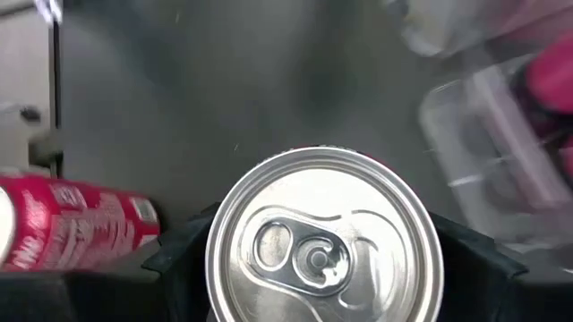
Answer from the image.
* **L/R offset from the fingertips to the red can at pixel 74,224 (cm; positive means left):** 12
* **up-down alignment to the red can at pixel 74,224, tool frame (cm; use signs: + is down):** 3
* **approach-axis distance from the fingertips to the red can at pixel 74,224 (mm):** 33
